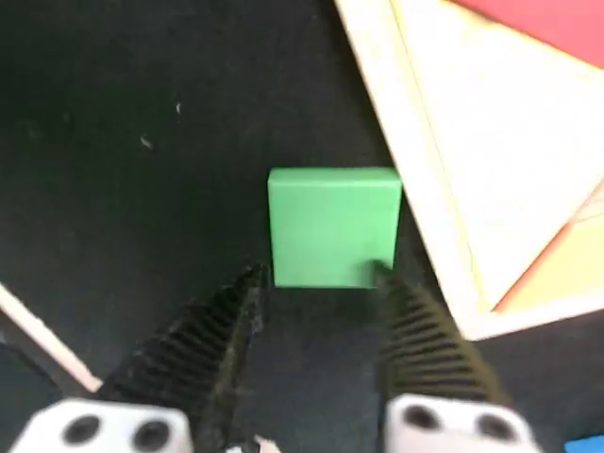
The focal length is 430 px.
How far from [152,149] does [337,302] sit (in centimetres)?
7.6

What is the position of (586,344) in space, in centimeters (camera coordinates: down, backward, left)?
(4.4, -15.0, -10.2)

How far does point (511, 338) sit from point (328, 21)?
122 mm

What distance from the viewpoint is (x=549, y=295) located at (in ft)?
0.43

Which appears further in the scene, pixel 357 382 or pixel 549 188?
pixel 357 382

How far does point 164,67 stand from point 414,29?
0.198ft

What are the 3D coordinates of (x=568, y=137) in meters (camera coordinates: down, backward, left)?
(-0.021, -0.107, -0.068)

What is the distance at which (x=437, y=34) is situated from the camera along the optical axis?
0.10 m

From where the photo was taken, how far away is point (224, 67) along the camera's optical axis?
107 millimetres

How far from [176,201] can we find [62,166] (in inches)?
1.29

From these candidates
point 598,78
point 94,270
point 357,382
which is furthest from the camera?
point 357,382

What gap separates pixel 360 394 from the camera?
0.555ft

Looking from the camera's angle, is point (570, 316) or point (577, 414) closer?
point (570, 316)

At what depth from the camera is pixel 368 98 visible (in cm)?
11.0

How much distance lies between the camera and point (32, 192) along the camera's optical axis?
12.7cm

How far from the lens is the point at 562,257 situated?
124mm

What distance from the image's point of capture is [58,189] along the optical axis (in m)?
0.13

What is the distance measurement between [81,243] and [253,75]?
7.8 centimetres

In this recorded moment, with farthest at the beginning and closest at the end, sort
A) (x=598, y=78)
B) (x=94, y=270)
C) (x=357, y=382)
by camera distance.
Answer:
(x=357, y=382) > (x=94, y=270) > (x=598, y=78)

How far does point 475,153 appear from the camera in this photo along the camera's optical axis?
110 millimetres

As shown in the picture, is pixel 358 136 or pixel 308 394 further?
pixel 308 394

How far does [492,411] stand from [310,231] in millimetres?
64

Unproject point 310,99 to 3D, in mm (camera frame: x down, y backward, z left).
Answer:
(-31, -110, -4)
